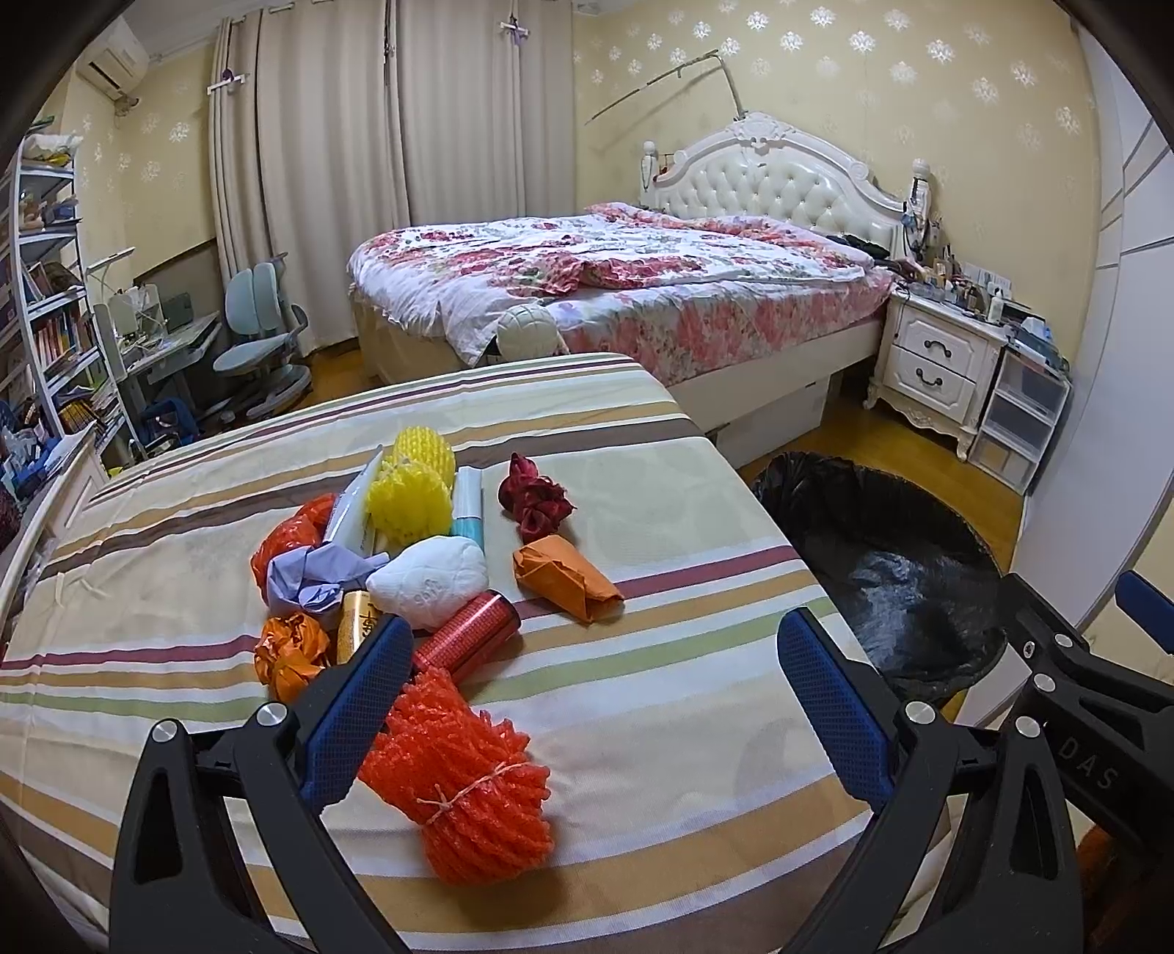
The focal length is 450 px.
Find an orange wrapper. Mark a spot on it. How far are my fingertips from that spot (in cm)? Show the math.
Where the fingertips would meet: pixel (592, 610), depth ≈ 13.1 cm
Orange wrapper: pixel (548, 564), depth ≈ 21.0 cm
Ahead = object depth − fingertip depth = 21.0 − 13.1 = 7.9 cm
Right of the fingertips ≈ -2.1 cm
Down from the fingertips ≈ -0.1 cm
Straight-line distance = √(ahead² + right² + down²) = √(7.9² + (-2.1)² + (-0.1)²) = 8.2 cm
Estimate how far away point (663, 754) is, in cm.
15.5
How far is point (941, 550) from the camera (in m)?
0.360
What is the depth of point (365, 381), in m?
2.066
